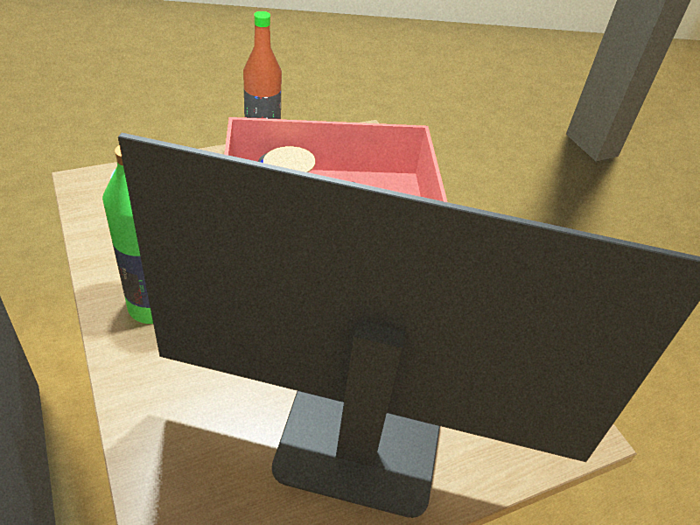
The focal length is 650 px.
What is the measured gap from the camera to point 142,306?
1.03 metres

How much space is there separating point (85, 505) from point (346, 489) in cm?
91.9

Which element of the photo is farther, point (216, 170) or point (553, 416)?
point (553, 416)

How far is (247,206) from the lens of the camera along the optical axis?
662mm

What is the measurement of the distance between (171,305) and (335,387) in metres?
0.23

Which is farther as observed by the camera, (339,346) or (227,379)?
(227,379)

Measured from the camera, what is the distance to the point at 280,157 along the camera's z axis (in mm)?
1289

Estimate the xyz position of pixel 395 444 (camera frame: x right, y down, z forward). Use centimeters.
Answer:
(6.5, 26.1, 93.6)

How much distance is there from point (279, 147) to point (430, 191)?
1.068ft

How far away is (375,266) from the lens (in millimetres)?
680

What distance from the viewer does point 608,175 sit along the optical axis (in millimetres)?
2653

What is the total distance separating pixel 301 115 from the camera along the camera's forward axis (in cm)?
275.7

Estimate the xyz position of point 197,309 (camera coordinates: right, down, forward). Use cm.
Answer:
(-18.6, 5.7, 79.8)

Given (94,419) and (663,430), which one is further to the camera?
(663,430)

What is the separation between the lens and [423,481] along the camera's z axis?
35.43 inches

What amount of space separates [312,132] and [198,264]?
0.64m

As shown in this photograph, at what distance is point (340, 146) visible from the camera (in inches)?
53.05
